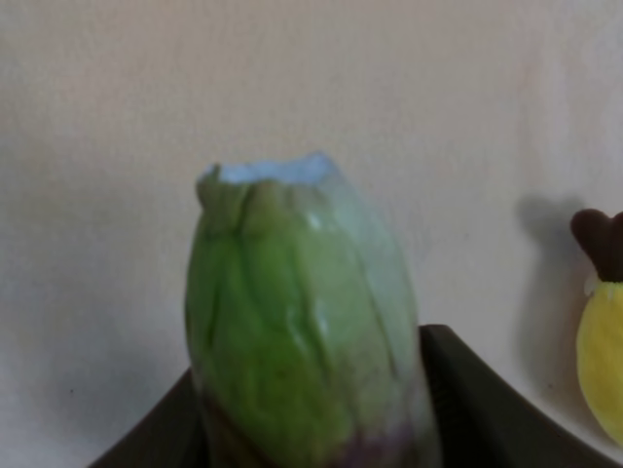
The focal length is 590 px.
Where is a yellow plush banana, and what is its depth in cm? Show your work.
Position in the image: (598, 233)
Endpoints: (597, 211), (597, 419)
Apparent span = 419 - 211 = 208 px
Real span: about 7.9 cm
Depth = focal length * real span / apparent span = 590 * 7.9 / 208 = 22.4 cm
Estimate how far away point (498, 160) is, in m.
0.231
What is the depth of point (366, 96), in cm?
22.4
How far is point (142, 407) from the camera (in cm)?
23.6
